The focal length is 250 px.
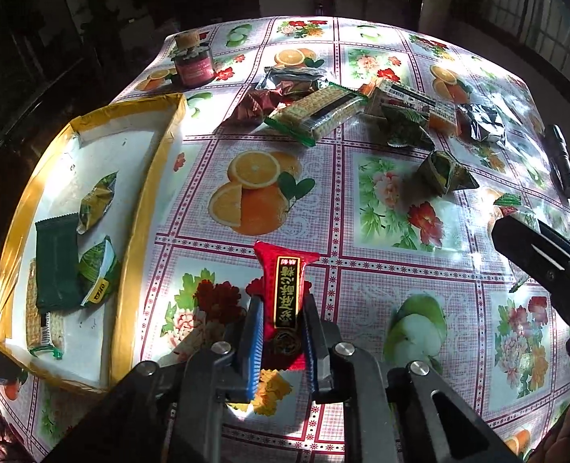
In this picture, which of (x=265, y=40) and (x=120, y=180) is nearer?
(x=120, y=180)

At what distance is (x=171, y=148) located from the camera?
201 mm

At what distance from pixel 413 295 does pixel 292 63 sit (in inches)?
13.65

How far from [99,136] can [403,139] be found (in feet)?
1.20

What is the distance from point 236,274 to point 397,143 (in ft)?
0.59

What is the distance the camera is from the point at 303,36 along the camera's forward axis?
0.32 metres

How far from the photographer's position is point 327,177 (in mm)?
200

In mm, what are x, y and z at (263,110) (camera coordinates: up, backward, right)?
(122, -225, -21)

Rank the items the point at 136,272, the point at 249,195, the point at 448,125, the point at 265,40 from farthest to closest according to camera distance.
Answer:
the point at 265,40
the point at 448,125
the point at 249,195
the point at 136,272

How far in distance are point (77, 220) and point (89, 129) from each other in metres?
0.15

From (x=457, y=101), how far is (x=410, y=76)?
8.0 centimetres

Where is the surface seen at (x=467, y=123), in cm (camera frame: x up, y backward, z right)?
(14.0, -22.8, 23.3)

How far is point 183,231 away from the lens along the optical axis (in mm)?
179

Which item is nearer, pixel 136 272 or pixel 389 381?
pixel 389 381

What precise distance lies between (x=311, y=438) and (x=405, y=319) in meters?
0.10

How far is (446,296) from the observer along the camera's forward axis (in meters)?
0.14

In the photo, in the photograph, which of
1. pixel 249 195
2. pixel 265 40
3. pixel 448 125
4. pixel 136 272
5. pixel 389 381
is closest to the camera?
pixel 389 381

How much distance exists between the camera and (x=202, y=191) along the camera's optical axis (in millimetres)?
199

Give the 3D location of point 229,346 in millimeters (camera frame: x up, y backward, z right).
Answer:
(-40, -77, -19)

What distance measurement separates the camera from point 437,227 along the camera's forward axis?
17.2 cm

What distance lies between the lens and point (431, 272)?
154 millimetres

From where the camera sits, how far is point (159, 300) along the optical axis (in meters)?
0.15
